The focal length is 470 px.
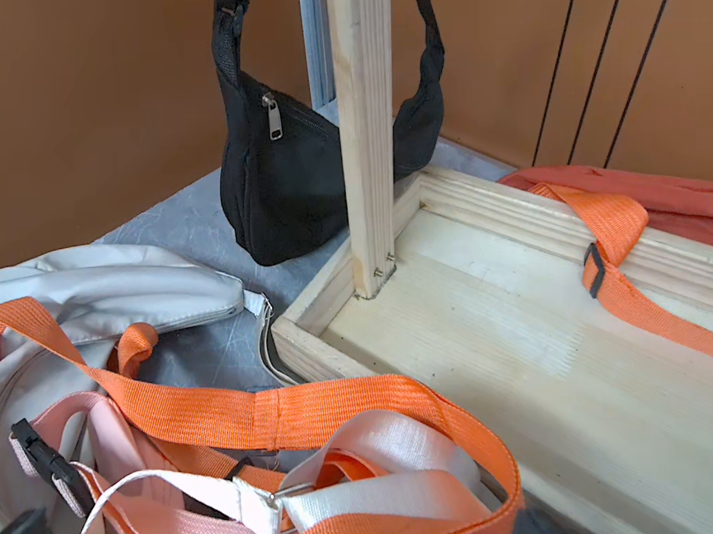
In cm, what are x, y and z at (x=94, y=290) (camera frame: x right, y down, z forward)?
(-21.3, 1.8, 34.9)

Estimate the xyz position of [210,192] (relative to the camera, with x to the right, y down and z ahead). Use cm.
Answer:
(-19.4, -9.1, 58.9)

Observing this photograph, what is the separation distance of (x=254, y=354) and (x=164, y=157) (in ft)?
1.109

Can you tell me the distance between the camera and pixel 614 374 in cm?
39.0

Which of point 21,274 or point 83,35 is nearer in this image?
point 21,274

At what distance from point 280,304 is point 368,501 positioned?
27.6 cm

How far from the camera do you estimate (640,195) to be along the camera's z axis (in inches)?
18.52

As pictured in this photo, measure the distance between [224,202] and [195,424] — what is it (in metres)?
0.166

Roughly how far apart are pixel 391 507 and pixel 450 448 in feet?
0.227

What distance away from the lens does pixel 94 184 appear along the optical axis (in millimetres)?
554

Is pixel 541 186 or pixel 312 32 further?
pixel 312 32

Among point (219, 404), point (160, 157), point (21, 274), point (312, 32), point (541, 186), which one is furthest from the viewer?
point (312, 32)

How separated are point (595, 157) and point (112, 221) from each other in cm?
58.8

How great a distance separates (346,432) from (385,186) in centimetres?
20.1

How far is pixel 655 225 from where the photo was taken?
0.469 meters

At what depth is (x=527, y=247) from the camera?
0.474 meters

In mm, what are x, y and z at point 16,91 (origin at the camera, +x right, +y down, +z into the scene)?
(-364, -175, 446)

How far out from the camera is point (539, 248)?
0.471m

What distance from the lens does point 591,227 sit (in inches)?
16.23

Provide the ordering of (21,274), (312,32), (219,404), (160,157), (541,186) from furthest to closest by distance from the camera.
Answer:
(312,32) > (160,157) > (541,186) > (21,274) > (219,404)

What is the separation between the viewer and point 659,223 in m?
0.468

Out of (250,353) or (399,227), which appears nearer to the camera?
(250,353)

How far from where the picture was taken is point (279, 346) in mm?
384
